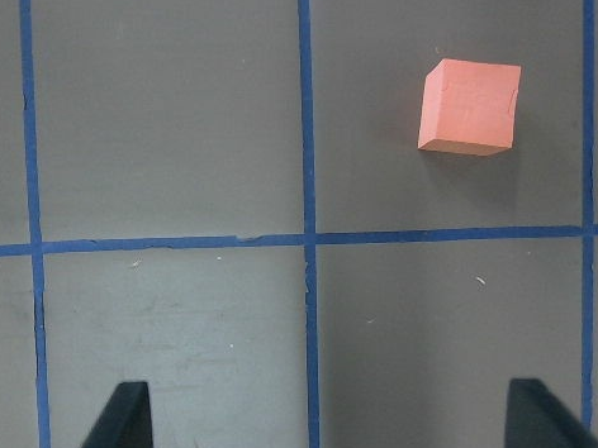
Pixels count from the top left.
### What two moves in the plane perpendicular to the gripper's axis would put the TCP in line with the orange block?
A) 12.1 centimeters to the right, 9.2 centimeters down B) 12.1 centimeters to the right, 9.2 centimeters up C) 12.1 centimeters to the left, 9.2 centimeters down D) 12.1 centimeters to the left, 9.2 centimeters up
B) 12.1 centimeters to the right, 9.2 centimeters up

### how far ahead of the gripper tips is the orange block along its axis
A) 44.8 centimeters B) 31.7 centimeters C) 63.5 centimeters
B) 31.7 centimeters

